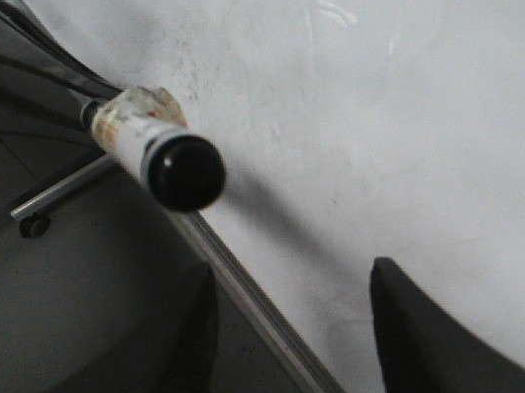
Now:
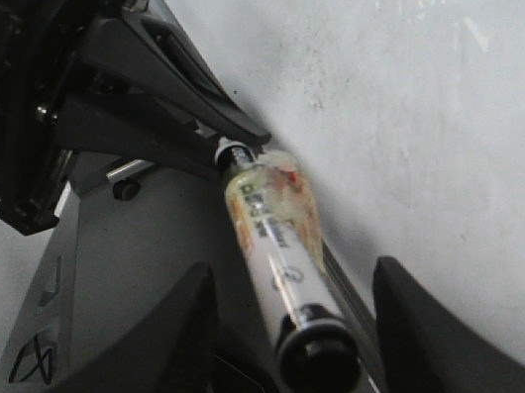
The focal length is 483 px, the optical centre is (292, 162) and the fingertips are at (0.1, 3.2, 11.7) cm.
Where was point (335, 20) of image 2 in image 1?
[198, 10]
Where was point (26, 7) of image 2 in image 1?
out of view
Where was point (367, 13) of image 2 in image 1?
[226, 0]
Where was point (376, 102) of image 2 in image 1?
[245, 85]
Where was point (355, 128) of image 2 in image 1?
[229, 113]
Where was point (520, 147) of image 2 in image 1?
[370, 108]
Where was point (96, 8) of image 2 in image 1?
out of view
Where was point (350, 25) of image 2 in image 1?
[212, 13]
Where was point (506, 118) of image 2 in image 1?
[356, 83]
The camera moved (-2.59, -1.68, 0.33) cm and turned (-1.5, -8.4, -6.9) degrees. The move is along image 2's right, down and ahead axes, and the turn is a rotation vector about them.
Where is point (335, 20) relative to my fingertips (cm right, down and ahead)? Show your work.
Match in image 1: (198, 10)
Lens distortion: small
With the camera's turn undone = (198, 10) rotated by (1.5, 8.4, 6.9) degrees = (289, -8)
Shift in x = 289 - 335 = -46 px
Pixels from centre = 289 - 292 = -3 px
Depth = (focal length * move right - pixels from centre * move ahead) / shift = (483 * (-2.59) - (-3) * 0.33) / (-46) = (-1250.97 - (-0.99)) / (-46) = -1249.98 / (-46) = 27.2 cm
Right of the camera = (x - centre x) * depth / focal length = (335 - 292) * 27.2 / 483 = 2.4 cm
Down from the camera = (y - centre y) * depth / focal length = (20 - 162) * 27.2 / 483 = -8.0 cm
Offset = (right, down, depth) - fingertips = (2.4, -8.0, 27.2) - (0.1, 3.2, 11.7) = (2.3, -11.2, 15.5) cm
Would the fingertips close on that exact spot? no
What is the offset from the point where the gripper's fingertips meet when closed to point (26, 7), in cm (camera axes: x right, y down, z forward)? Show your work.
Match in image 1: out of view, so can't triangulate
Depth ~ 18.3 cm
Right of the camera ~ -9.9 cm
Down from the camera ~ -5.8 cm
Offset = (right, down, depth) - fingertips = (-9.9, -5.8, 18.3) - (0.1, 3.2, 11.7) = (-10.0, -9.0, 6.6) cm
Would the fingertips close on that exact spot? no
